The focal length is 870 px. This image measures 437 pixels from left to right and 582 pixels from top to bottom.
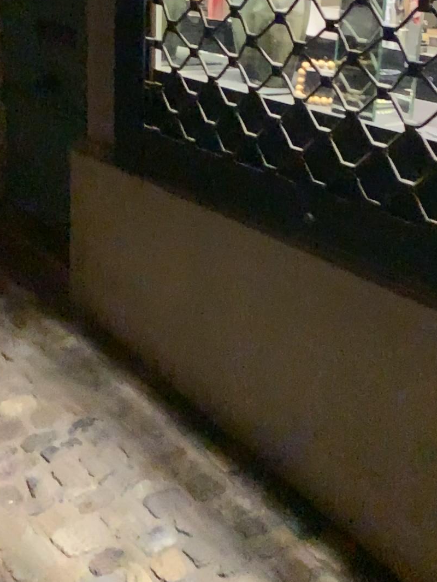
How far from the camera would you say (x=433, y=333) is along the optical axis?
1.70 metres

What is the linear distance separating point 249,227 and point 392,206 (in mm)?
457

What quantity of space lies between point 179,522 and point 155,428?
37 centimetres

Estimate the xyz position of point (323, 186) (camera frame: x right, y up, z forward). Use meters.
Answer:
(0.23, 0.23, 1.90)

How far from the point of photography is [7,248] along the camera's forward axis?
10.8 ft

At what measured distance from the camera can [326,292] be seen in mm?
1934

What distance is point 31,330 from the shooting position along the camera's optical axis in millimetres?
2771

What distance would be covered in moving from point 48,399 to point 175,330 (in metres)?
0.39

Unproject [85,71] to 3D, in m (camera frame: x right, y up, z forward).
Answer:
(-0.42, 0.68, 2.68)

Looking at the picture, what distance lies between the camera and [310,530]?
2031 millimetres

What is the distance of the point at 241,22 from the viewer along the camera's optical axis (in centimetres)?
203

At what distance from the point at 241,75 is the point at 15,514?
1139 mm

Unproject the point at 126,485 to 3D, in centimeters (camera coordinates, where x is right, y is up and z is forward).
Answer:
(-22, -46, 213)

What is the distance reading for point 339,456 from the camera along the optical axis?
1997mm

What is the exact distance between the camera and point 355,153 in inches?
71.6

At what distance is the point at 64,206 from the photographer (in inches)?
130
